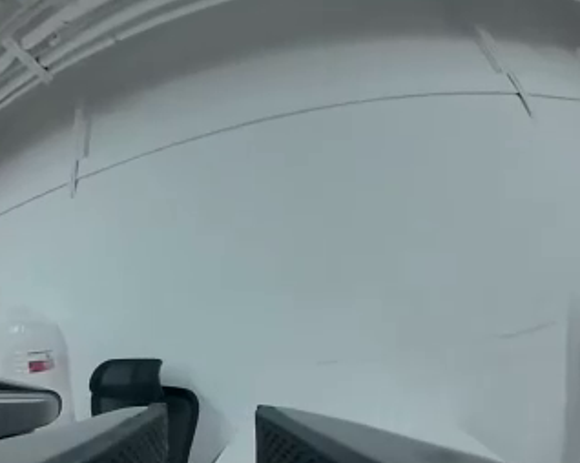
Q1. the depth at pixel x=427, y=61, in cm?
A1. about 134.9 centimeters

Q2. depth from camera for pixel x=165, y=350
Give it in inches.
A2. about 38.8 inches

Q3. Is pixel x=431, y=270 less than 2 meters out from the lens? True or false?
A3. true

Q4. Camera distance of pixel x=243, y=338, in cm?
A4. about 99.2 centimeters

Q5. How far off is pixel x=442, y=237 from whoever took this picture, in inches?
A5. about 42.2 inches

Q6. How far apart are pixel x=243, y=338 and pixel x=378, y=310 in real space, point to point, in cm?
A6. about 51.2 centimeters

